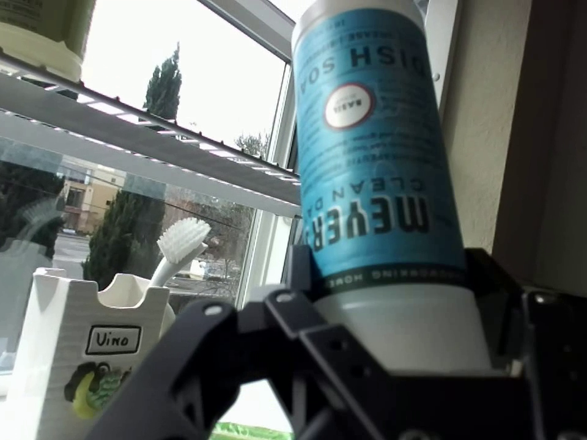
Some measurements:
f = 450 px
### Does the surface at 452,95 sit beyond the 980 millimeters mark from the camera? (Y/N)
N

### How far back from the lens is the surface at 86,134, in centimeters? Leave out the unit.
35.9

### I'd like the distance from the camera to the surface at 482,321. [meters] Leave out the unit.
0.145

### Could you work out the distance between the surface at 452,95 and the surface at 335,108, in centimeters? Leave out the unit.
65.1

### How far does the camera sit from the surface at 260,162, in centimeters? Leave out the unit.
44.7

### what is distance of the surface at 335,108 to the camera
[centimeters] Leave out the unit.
15.8

